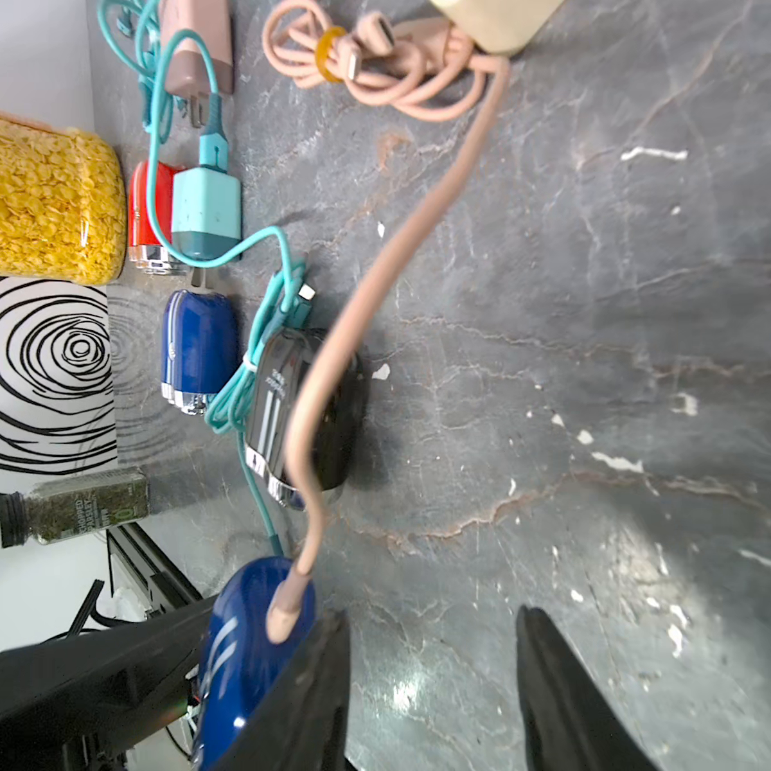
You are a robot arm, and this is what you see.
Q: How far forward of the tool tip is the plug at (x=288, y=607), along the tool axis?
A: 19 mm
